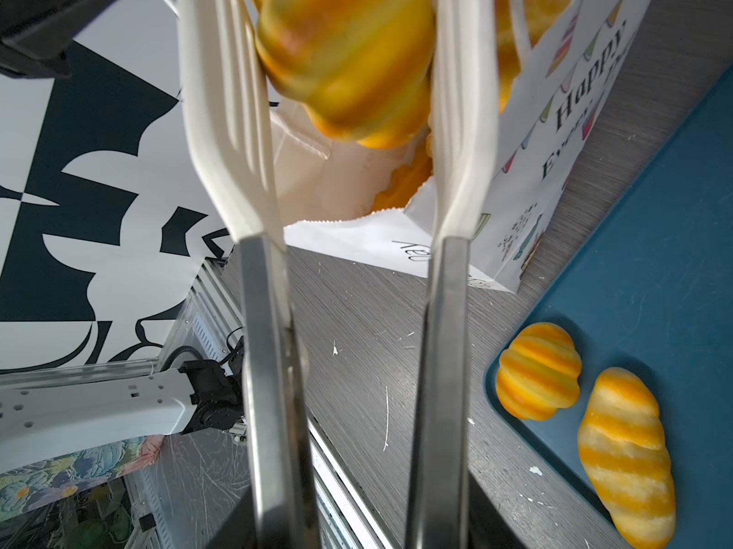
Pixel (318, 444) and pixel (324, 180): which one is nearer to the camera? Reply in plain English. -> The nearer to the camera, of pixel (318, 444) and pixel (324, 180), is pixel (324, 180).
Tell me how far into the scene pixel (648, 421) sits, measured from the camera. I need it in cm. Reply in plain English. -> From where the picture was taken, pixel (648, 421) is about 24.7 cm away.
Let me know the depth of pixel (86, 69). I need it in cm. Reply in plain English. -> From the viewpoint of this photo, pixel (86, 69) is 40.8 cm away.
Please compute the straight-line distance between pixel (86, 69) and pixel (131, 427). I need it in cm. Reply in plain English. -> Taking depth into account, pixel (86, 69) and pixel (131, 427) are 43.5 cm apart.
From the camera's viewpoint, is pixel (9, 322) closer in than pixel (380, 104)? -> no
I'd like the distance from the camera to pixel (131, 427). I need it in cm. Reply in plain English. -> The photo places pixel (131, 427) at a depth of 33.8 cm.
